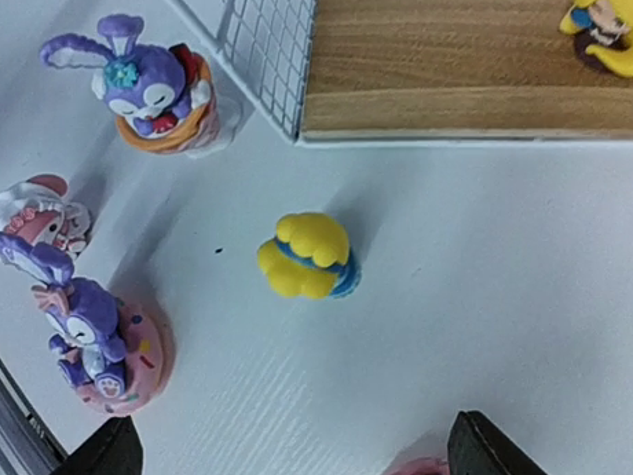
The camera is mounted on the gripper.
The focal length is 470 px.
[request] Would the round pink toy at [29, 212] be cut away before the middle if you cropped the photo bit by bit from its left side?
[reply] yes
[request] Pulling the round pink toy at [29, 212] to centre it in the picture: is the leading edge its left or right side?
[reply] right
